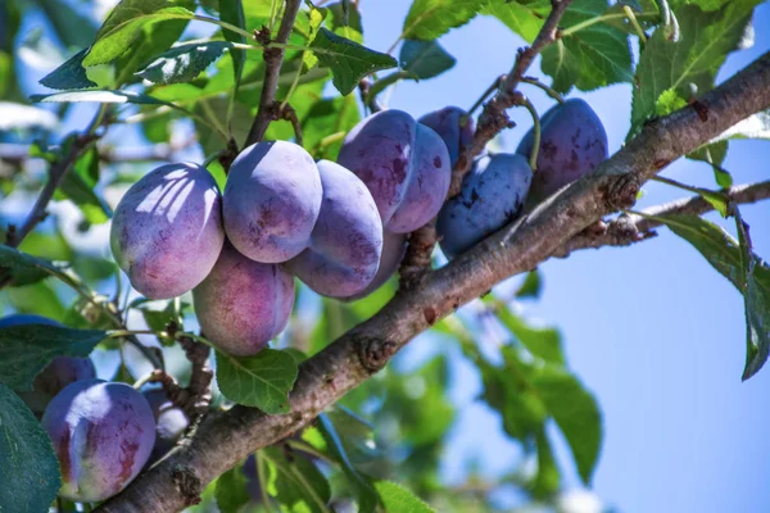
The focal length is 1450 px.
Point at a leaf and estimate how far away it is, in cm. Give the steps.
Position in the image: (184, 62)
Edges: (140, 76), (231, 44)
Size in pixels = sqrt((231 - 140)**2 + (76 - 44)**2) = 96 px
Actual size ~ 3.6 cm
Distance from the camera = focal length * actual size / size in pixels = 1450 * 3.6 / 96 = 54.4 cm
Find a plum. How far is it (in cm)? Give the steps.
Position in the image: (168, 230)
Edges: (148, 296), (189, 164)
Size in pixels = sqrt((189 - 148)**2 + (296 - 164)**2) = 138 px
Actual size ~ 4.9 cm
Distance from the camera = focal length * actual size / size in pixels = 1450 * 4.9 / 138 = 51.5 cm
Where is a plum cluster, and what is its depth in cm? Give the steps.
Position in the image: (330, 216)
Edges: (126, 269), (603, 139)
Size in pixels = sqrt((603 - 126)**2 + (269 - 139)**2) = 494 px
Actual size ~ 18.6 cm
Distance from the camera = focal length * actual size / size in pixels = 1450 * 18.6 / 494 = 54.6 cm
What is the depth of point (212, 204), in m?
0.527
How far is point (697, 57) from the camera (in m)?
0.635
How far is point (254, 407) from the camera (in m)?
0.563
